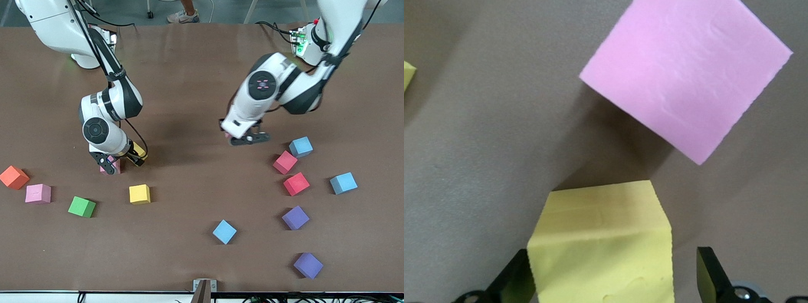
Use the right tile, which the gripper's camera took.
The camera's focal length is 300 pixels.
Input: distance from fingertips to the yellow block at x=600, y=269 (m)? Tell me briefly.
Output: The yellow block at x=600, y=269 lies roughly 0.041 metres from the fingertips.
